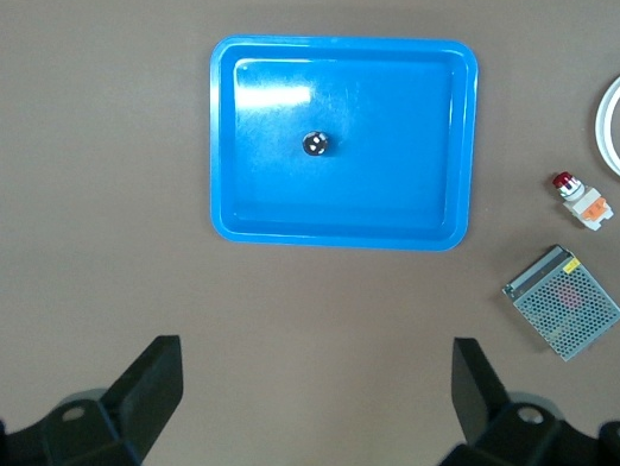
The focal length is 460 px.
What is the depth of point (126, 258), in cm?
64.4
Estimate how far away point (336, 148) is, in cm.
61.2
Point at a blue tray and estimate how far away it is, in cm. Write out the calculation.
Location: (259, 208)
Endpoints: (209, 135), (473, 147)
Size in pixels = sqrt((473 - 209)^2 + (147 - 135)^2) = 264 px
True size ≈ 33.6 cm
Depth = focal length * true size / size in pixels = 460 * 33.6 / 264 = 58.5 cm
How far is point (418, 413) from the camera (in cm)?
66.1
